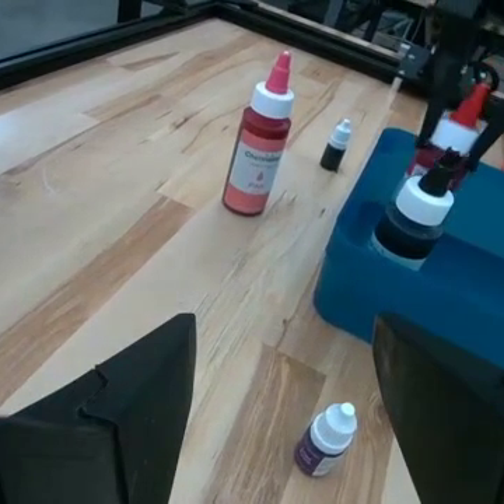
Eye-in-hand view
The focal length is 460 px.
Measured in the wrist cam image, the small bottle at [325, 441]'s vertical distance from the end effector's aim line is 88 millimetres down.
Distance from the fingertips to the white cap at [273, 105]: 222 millimetres.
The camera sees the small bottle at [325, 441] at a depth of 197 millimetres.
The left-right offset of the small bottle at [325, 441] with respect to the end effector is 24 millimetres to the right.
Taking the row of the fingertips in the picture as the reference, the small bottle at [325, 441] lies below it.
